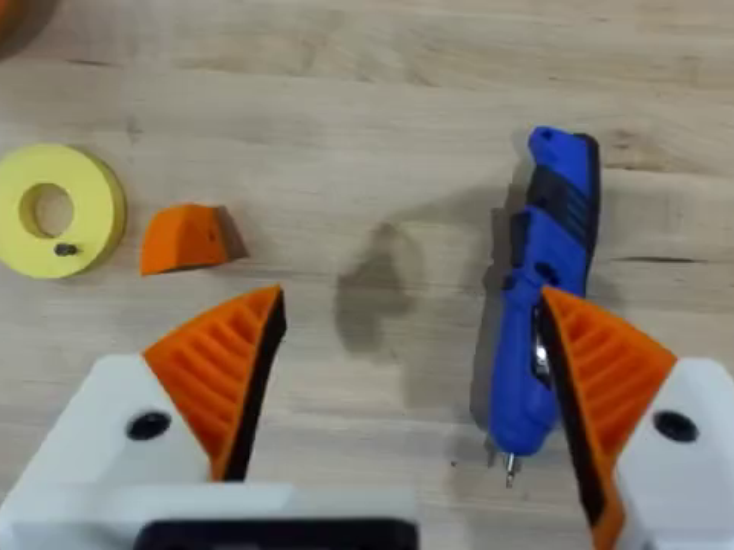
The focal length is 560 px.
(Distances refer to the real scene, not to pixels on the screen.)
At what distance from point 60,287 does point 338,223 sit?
0.20 m

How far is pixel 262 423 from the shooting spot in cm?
39.4

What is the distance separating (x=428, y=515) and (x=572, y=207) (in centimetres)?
23.3

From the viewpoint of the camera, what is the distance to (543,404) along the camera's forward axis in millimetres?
338

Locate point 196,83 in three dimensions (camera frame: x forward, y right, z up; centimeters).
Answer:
(38.2, -11.5, 13.0)

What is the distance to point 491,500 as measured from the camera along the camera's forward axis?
0.39 metres

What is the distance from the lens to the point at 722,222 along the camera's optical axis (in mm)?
367

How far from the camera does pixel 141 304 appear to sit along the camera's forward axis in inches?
15.52

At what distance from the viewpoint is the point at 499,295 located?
379mm

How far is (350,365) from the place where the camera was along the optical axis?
389 mm

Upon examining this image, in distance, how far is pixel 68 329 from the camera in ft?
1.31

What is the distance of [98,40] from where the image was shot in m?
0.38

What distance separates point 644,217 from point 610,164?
0.04 meters

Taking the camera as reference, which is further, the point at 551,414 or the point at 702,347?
the point at 702,347

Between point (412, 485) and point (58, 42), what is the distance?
0.39 m

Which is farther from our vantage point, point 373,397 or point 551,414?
point 373,397

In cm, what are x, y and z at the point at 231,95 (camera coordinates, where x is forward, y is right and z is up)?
(38.1, -9.1, 12.2)

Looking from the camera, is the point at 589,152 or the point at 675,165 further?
the point at 675,165

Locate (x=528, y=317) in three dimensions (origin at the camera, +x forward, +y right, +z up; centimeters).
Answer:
(33.8, 9.9, -2.6)

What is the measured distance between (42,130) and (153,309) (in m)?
0.14

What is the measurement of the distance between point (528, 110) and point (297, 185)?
0.16 metres
